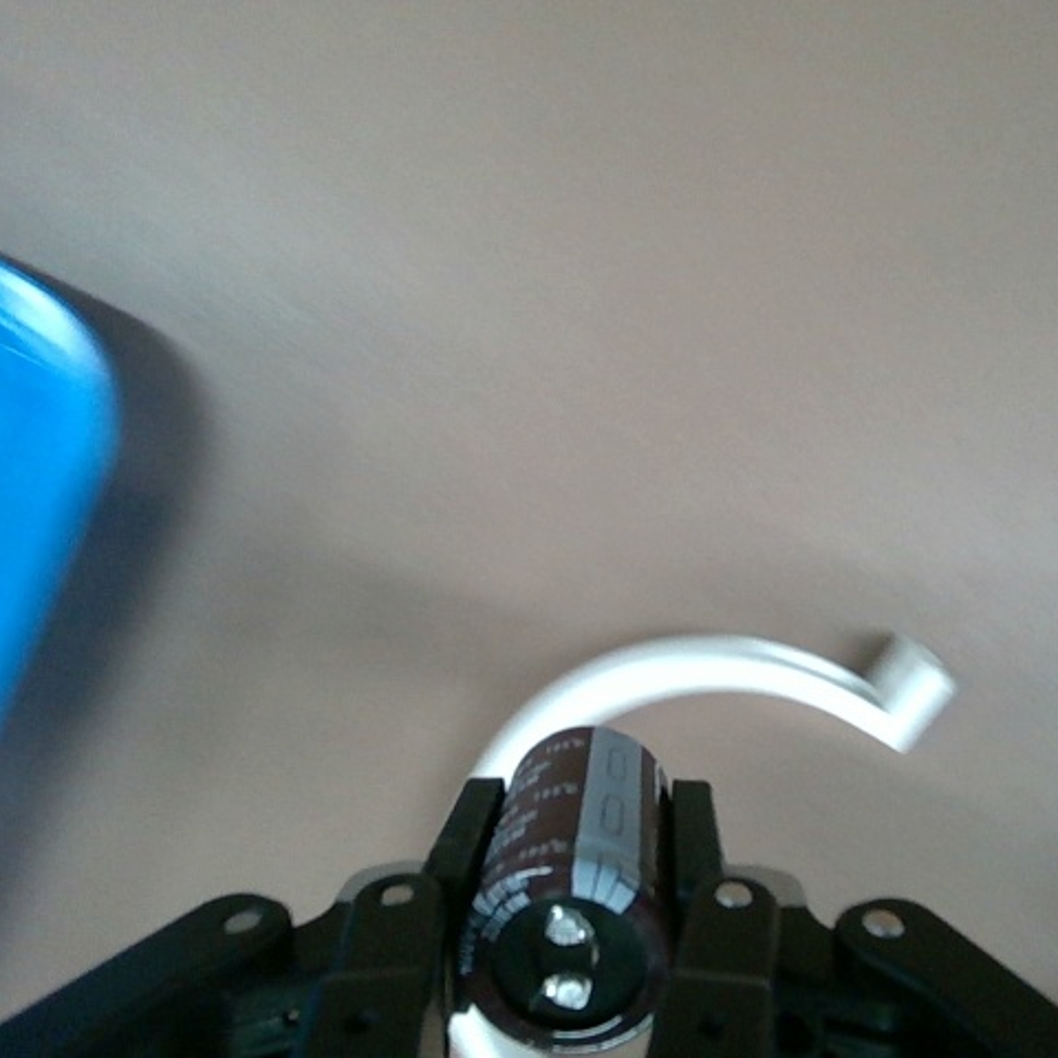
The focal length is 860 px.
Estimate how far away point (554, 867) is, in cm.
12.0
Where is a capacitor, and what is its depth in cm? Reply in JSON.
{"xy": [567, 942], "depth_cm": 11.7}
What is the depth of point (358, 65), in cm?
24.0
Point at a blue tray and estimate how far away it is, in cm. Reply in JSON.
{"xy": [23, 419], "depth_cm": 24.6}
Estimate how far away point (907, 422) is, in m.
0.248
